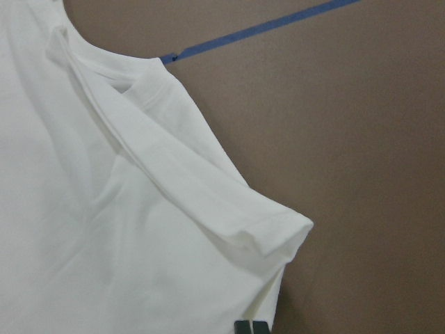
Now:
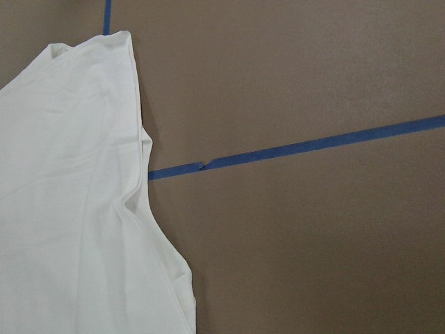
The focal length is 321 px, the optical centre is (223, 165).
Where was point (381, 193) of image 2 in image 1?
[353, 49]
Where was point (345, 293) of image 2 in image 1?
[349, 134]
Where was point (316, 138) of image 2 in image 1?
[284, 17]
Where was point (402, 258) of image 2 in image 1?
[386, 94]
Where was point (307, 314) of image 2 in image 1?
[320, 160]
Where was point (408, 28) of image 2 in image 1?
out of view
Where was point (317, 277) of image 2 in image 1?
[319, 128]
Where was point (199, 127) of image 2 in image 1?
[161, 25]
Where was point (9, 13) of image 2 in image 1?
out of view
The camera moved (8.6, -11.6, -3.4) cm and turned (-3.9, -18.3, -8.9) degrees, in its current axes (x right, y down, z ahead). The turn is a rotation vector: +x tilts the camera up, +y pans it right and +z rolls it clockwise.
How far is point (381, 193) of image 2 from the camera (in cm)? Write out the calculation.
In image 1: (353, 49)
Lens distortion: small
With the camera's turn undone = (353, 49) rotated by (3.9, 18.3, 8.9) degrees = (527, 30)
Shift in y = 30 − 193 = -163 px
Pixels from centre = 30 − 165 = -135 px
Depth = (focal length × move down − pixels from centre × move ahead) ÷ shift = (321 × (-11.6) − (-135) × (-3.4)) ÷ (-163) = (-3723.6 − 459) ÷ (-163) = -4182.6 ÷ (-163) = 25.7 cm
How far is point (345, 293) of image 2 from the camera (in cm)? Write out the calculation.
In image 1: (349, 134)
Lens distortion: small
With the camera's turn undone = (349, 134) rotated by (3.9, 18.3, 8.9) degrees = (498, 136)
Shift in y = 136 − 293 = -157 px
Pixels from centre = 136 − 165 = -29 px
Depth = (focal length × move down − pixels from centre × move ahead) ÷ shift = (321 × (-11.6) − (-29) × (-3.4)) ÷ (-157) = (-3723.6 − 98.6) ÷ (-157) = -3822.2 ÷ (-157) = 24.3 cm
